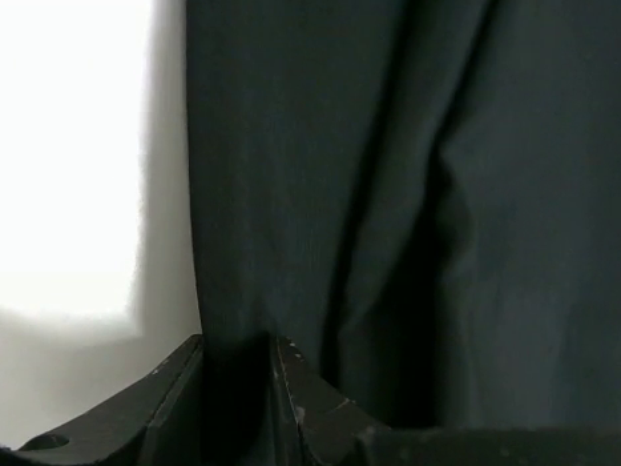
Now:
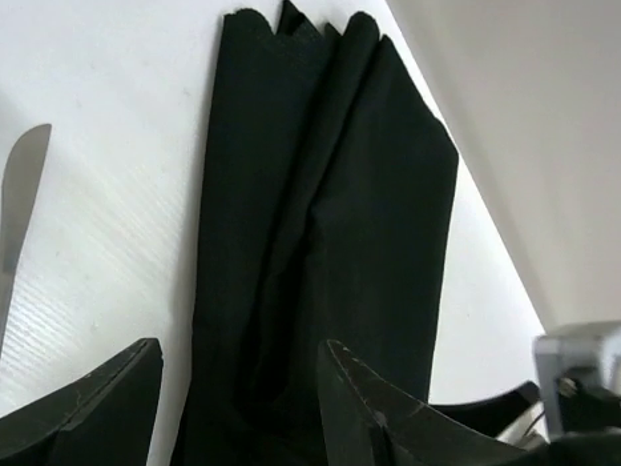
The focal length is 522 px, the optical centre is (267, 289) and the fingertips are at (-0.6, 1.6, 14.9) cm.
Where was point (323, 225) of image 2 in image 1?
[467, 181]
